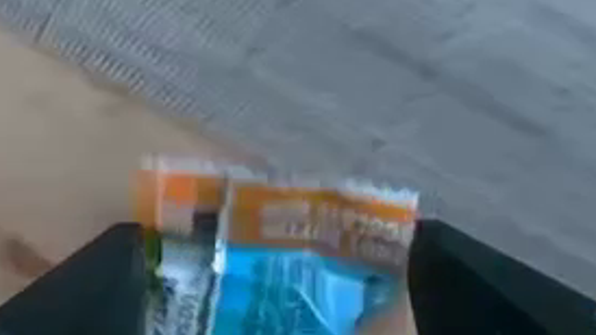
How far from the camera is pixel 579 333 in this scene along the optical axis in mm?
72

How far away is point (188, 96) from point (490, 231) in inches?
2.16

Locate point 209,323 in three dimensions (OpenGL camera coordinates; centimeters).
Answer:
(-1.4, -2.5, -11.3)

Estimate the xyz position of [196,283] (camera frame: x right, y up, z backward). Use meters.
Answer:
(-0.016, -0.019, -0.113)

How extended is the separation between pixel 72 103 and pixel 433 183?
0.204 ft

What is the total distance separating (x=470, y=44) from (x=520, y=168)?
0.022 m

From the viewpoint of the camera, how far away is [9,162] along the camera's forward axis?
119 millimetres

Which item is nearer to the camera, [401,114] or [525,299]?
[525,299]

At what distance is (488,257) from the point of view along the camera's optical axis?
0.302 feet

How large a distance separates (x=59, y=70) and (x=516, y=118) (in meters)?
0.076

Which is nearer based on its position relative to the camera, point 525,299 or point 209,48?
point 525,299

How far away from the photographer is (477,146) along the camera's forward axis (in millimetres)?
119

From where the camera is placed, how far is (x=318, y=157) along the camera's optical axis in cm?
11.9

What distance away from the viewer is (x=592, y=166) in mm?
120

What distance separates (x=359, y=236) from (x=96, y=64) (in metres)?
0.052

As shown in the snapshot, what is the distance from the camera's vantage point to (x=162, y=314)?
0.114 metres

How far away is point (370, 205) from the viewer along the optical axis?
0.381 ft

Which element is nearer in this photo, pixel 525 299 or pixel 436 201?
pixel 525 299

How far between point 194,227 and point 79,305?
4.0 centimetres

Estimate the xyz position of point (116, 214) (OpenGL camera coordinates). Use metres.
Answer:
(-0.032, -0.008, -0.121)

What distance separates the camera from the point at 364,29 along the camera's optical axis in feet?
0.379
